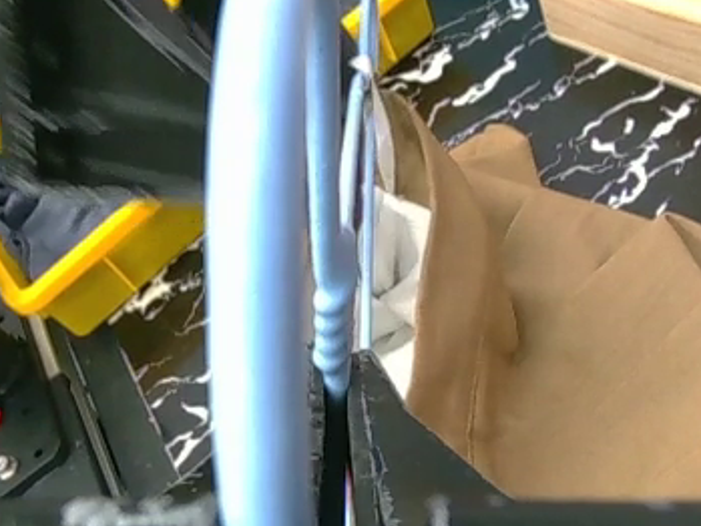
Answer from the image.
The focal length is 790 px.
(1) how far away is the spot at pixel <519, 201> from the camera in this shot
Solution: The scene depth at the spot at pixel <519, 201> is 15.3 inches.
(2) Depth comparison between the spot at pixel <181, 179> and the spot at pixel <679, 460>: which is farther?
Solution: Of the spot at pixel <181, 179> and the spot at pixel <679, 460>, the more distant from the viewpoint is the spot at pixel <679, 460>.
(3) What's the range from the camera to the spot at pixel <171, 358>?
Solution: The scene depth at the spot at pixel <171, 358> is 19.1 inches.
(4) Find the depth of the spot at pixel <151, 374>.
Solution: The spot at pixel <151, 374> sits 19.1 inches from the camera.
